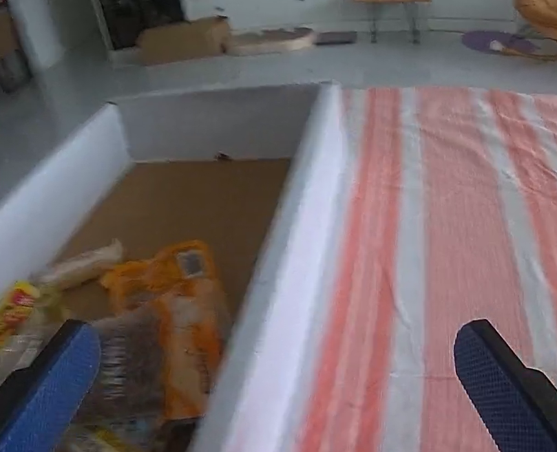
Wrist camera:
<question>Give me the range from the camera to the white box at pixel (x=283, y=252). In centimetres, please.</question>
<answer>25.1 cm</answer>
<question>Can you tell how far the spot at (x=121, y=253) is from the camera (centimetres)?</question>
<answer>40.4 cm</answer>
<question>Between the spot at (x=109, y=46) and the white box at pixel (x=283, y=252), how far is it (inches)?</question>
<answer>141.5 in</answer>
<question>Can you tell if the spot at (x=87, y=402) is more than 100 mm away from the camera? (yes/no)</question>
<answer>yes</answer>
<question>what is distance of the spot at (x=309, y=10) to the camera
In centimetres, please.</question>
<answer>257.3 cm</answer>
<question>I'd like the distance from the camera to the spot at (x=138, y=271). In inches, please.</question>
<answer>13.3 in</answer>
